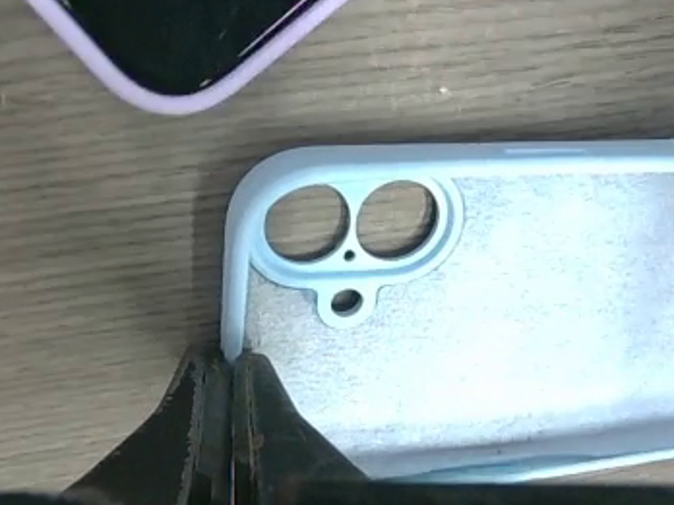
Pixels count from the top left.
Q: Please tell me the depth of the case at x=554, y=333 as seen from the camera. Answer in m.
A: 0.172 m
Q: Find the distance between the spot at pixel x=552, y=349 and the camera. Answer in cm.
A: 17.3 cm
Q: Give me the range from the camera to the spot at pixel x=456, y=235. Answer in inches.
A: 6.0 in
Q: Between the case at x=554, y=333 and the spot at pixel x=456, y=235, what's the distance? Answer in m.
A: 0.037 m
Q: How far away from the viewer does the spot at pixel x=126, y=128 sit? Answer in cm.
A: 12.6 cm
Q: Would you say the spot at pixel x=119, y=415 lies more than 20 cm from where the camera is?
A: No
